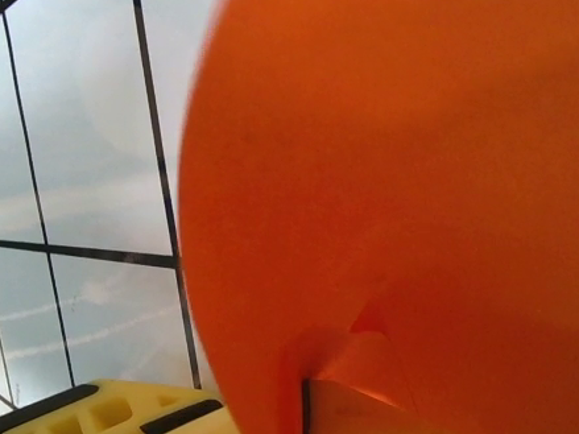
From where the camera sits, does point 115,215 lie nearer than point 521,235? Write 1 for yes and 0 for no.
0
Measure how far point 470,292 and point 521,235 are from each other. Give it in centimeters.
1.4 cm.
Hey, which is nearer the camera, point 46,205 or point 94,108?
Point 94,108.
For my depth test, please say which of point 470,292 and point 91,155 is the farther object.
Point 91,155.
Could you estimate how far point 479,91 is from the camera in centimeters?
8.5 cm.
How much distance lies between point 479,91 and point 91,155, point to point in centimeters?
13.7 cm.
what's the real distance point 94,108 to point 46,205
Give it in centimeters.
6.3 cm.
